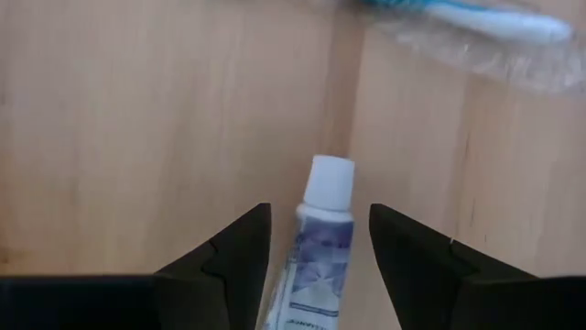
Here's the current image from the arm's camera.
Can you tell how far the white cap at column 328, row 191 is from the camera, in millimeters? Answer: roughly 108 millimeters
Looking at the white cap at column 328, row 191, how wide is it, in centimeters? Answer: roughly 1.6 centimeters
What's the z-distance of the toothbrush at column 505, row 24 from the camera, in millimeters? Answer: roughly 115 millimeters
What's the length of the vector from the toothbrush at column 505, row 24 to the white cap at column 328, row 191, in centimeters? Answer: roughly 9.6 centimeters
